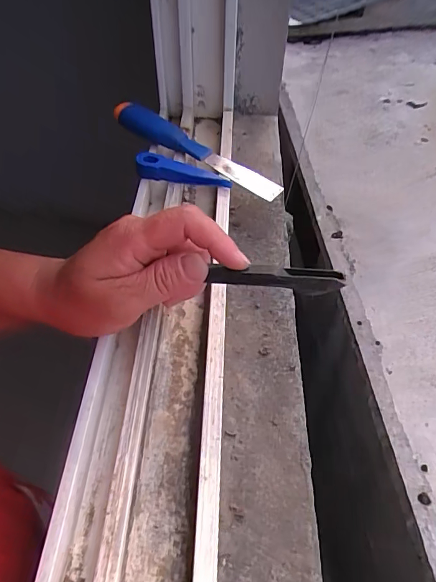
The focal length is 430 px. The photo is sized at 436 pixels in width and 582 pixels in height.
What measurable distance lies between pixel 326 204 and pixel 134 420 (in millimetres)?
2582

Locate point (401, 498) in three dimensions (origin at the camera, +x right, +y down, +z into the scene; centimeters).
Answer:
(81.8, 92.4, 190.1)

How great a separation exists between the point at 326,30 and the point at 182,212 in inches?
86.25

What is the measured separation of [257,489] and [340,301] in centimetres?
230.3

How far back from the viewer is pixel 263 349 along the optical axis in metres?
0.301

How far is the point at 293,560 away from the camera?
221 millimetres

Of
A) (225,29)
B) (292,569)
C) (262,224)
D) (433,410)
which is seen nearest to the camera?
(292,569)

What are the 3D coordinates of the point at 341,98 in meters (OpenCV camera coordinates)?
(0.722, -1.132, 2.501)

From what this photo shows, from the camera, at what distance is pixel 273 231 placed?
1.224 feet

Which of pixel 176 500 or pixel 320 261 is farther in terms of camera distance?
pixel 320 261

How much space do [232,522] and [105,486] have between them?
72mm

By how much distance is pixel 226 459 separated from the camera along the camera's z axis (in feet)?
0.825

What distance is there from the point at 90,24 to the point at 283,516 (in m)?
0.535

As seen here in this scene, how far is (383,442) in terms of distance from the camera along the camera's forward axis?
2074 mm

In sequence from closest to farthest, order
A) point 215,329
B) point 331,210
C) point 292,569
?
1. point 292,569
2. point 215,329
3. point 331,210

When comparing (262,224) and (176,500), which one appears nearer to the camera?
(176,500)

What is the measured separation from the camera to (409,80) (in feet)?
7.532

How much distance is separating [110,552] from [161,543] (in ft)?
0.105

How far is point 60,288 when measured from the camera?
243 millimetres

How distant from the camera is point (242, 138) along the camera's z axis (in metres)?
0.477

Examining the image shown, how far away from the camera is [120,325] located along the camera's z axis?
247 mm

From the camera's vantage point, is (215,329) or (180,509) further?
(215,329)

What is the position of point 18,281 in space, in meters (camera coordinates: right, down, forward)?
(-0.126, -0.006, 0.270)
